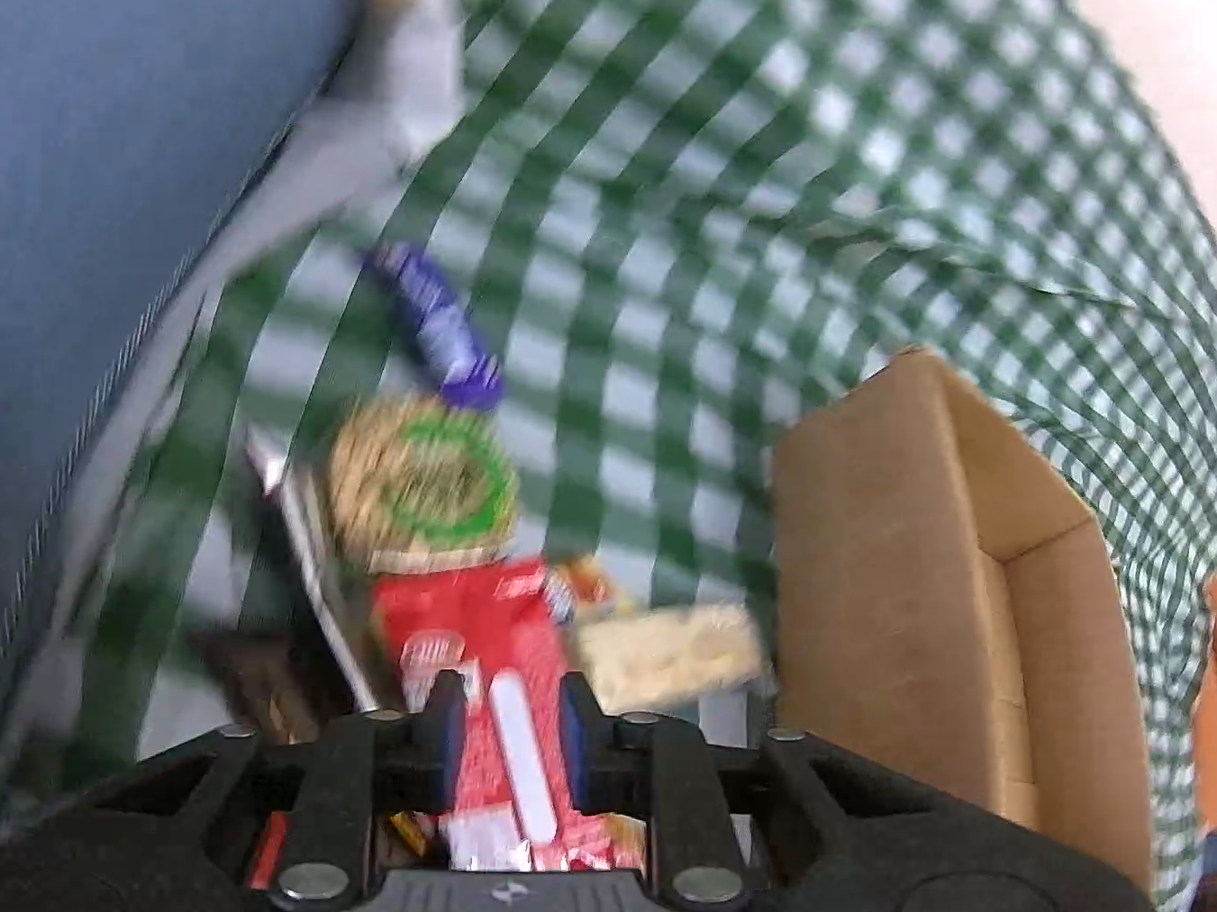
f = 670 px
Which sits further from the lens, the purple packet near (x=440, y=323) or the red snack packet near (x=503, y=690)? the purple packet
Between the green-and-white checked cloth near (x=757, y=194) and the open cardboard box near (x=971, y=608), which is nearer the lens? the open cardboard box
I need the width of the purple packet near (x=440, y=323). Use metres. 0.027 metres
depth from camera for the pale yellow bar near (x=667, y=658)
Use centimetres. 27.8 centimetres
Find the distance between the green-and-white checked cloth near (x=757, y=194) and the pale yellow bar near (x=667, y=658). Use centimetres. 36.6 centimetres
